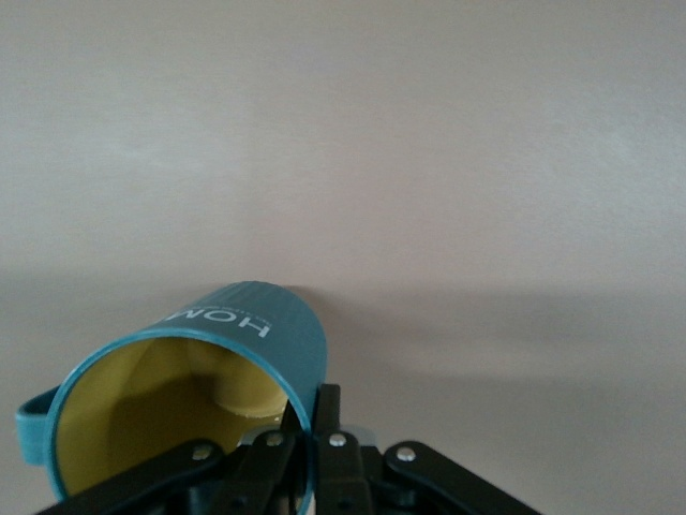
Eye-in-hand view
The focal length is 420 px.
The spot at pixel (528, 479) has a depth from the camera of 25cm.
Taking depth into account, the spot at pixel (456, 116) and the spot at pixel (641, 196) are 12cm apart.
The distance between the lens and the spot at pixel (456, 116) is 23cm.
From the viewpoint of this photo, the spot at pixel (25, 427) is 13cm away.
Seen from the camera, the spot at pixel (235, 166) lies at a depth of 24cm.
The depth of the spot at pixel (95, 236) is 24cm.
